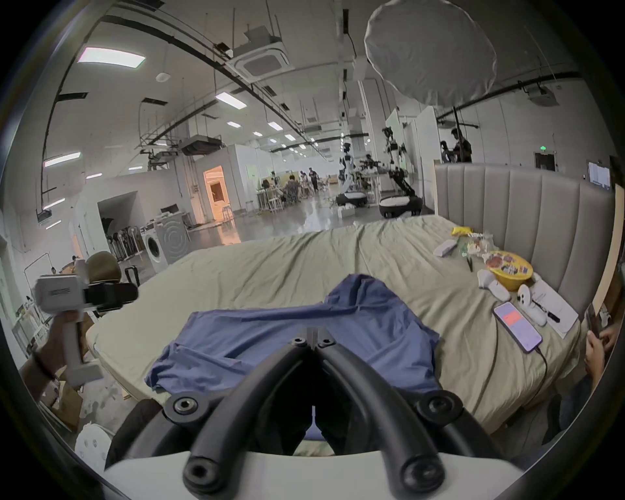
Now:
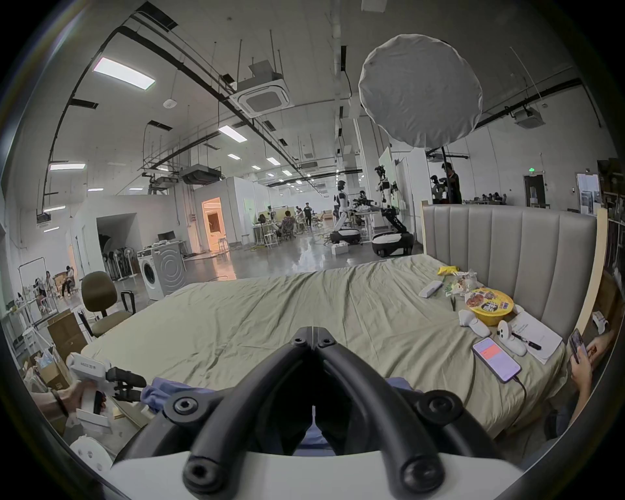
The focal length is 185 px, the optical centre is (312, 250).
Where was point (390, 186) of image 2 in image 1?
[398, 147]
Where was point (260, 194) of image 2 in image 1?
[263, 160]
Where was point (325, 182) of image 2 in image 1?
[329, 146]
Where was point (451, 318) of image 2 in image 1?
[470, 279]
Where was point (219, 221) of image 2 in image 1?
[222, 190]
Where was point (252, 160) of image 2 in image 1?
[253, 127]
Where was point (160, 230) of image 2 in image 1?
[163, 205]
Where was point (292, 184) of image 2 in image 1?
[295, 149]
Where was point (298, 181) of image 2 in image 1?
[301, 145]
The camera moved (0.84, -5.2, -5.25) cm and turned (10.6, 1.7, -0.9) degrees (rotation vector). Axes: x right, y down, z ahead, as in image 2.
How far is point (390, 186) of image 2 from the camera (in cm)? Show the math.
In image 1: (398, 147)
Lens distortion: too large to triangulate
Estimated depth: about 264.4 cm
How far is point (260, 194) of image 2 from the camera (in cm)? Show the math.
In image 1: (263, 160)
Lens distortion: too large to triangulate
Estimated depth: about 790.4 cm
